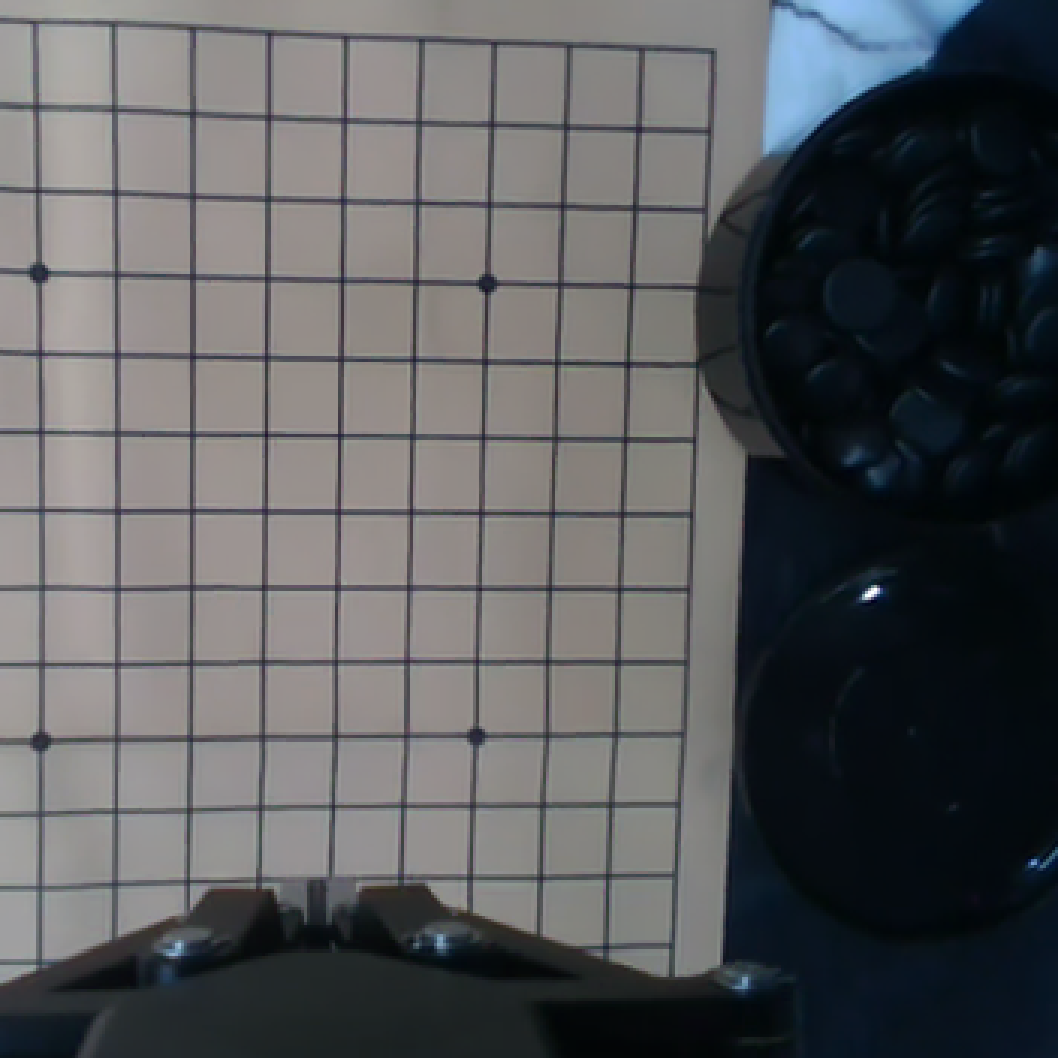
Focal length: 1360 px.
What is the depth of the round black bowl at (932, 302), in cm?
37.7
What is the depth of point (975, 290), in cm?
39.3
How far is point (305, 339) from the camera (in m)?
0.411
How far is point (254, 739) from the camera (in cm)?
42.2
